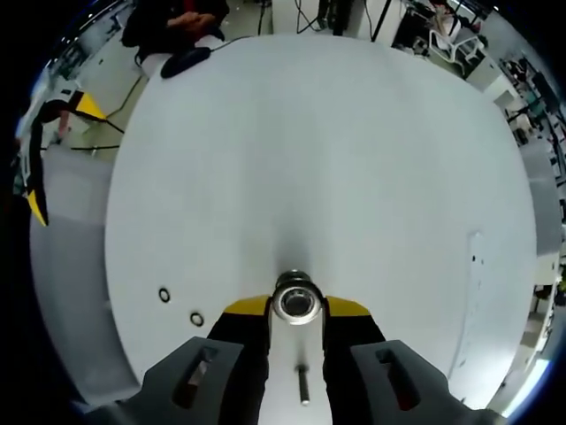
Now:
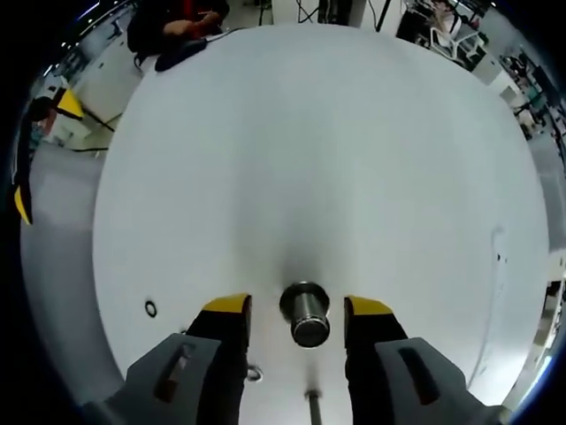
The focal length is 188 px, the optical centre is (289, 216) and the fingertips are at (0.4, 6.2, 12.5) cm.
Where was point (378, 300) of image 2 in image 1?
[355, 301]
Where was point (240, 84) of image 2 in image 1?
[241, 97]
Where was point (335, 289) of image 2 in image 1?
[321, 285]
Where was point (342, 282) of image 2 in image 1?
[326, 279]
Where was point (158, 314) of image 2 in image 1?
[171, 299]
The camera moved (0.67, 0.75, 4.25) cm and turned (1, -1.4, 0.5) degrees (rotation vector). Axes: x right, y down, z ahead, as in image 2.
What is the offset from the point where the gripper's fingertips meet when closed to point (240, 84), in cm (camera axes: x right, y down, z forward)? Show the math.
Same point in image 1: (241, 97)
Lens distortion: too large to triangulate
Estimated depth: about 18.7 cm
Right of the camera: about -6.2 cm
Down from the camera: about -16.5 cm
Offset = (right, down, depth) - fingertips = (-6.2, -16.5, 18.7) - (0.4, 6.2, 12.5) = (-6.6, -22.7, 6.2) cm
Between the fingers? no
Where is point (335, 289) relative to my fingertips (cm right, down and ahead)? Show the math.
Same point in image 1: (321, 285)
Lens distortion: small
Corrected for the turn = (321, 285) rotated by (-1, 1.4, -0.5) degrees = (327, 289)
Shift in x = 327 - 335 = -8 px, too small to triangulate
Estimated depth: about 14.3 cm
Right of the camera: about 3.8 cm
Down from the camera: about 5.9 cm
Offset = (right, down, depth) - fingertips = (3.8, 5.9, 14.3) - (0.4, 6.2, 12.5) = (3.4, -0.3, 1.8) cm
Between the fingers? no
